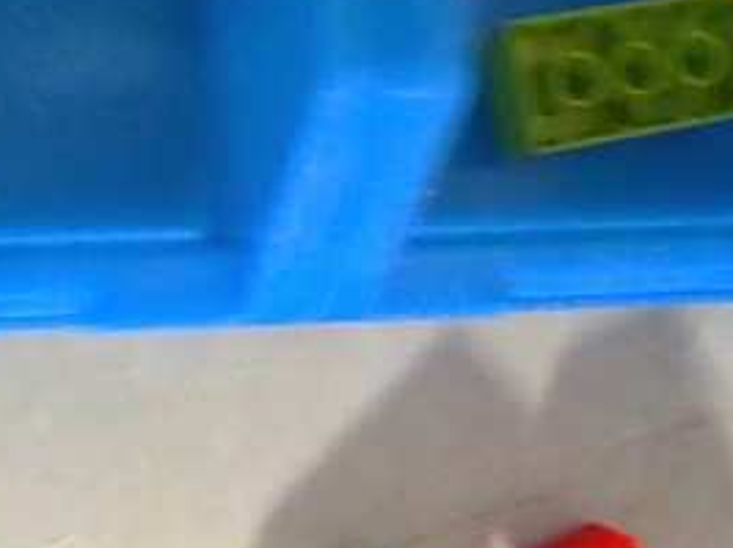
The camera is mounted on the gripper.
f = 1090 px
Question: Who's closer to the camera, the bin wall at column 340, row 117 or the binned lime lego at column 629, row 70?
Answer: the bin wall

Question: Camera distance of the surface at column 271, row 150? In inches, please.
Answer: about 7.2 in

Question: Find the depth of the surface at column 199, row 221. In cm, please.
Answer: about 25.5 cm

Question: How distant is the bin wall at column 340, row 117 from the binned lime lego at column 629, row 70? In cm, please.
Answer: about 13.4 cm

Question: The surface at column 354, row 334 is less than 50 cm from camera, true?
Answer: yep

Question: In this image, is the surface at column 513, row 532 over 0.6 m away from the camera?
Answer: nope

